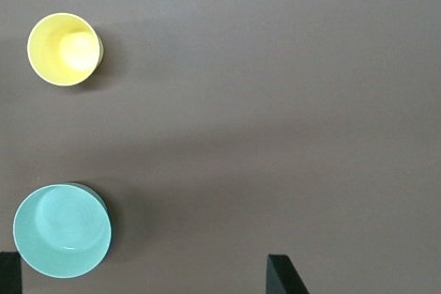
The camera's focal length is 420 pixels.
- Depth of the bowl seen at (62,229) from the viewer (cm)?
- 54.4 centimetres
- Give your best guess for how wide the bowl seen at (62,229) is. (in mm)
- 122 millimetres
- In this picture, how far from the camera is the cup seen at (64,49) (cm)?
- 51.0 centimetres
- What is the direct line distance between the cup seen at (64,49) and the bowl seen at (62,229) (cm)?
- 23.5 centimetres
